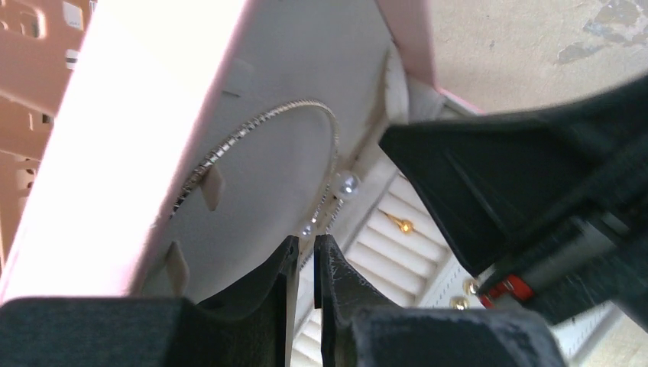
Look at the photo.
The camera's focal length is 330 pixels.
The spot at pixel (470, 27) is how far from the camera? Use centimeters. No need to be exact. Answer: 26 centimeters
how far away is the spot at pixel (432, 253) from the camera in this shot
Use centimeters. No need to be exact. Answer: 22 centimeters
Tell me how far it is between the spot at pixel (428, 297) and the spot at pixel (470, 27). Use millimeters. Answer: 213 millimeters
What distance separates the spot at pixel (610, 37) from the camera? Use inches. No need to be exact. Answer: 10 inches
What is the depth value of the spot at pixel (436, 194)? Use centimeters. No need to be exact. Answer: 15 centimeters
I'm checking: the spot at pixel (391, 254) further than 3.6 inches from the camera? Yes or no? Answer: yes
